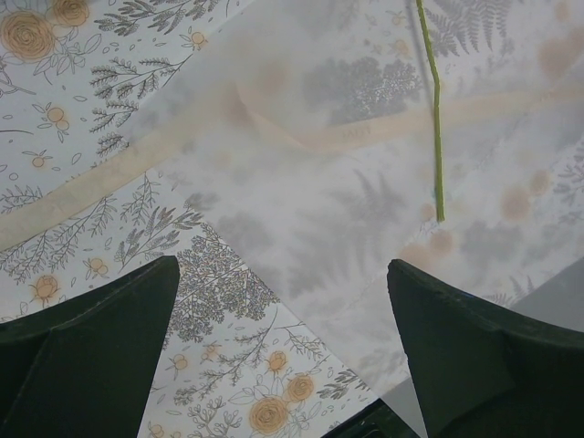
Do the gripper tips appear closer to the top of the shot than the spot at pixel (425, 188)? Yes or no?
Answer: No.
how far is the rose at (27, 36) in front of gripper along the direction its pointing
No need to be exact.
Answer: 0.22 m in the pointing direction.
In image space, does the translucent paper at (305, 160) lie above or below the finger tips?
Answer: In the picture, the translucent paper at (305, 160) is above the finger tips.
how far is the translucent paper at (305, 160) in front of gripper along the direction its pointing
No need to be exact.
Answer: 0.19 m in the pointing direction.
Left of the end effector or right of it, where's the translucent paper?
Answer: It's right for the translucent paper.
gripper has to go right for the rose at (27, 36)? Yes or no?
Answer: No
